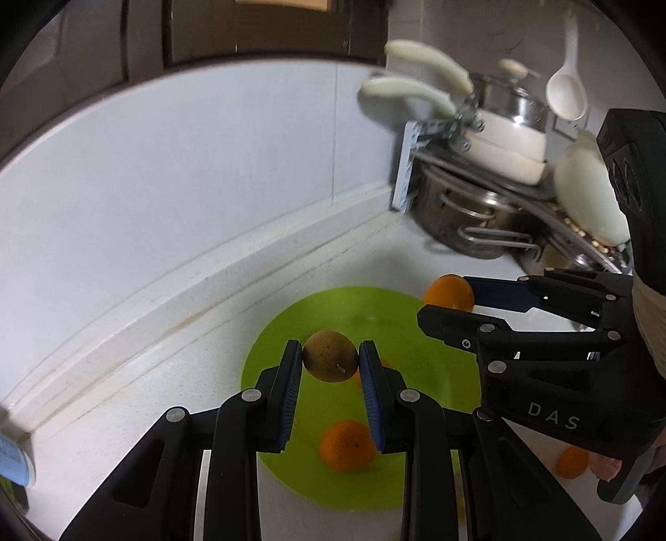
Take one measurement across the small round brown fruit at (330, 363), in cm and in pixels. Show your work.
Real size ≈ 2.5 cm
Edges: (330, 330), (330, 382)
Apparent size = 382 − 330 = 52 px
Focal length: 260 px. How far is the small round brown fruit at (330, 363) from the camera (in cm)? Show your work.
Depth = focal length × real size / apparent size = 260 × 2.5 / 52 = 12.5 cm
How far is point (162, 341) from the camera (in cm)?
24.3
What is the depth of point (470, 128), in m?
0.270
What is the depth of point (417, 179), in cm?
39.9
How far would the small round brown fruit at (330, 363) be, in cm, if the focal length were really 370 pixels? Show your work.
Depth = focal length × real size / apparent size = 370 × 2.5 / 52 = 17.8 cm
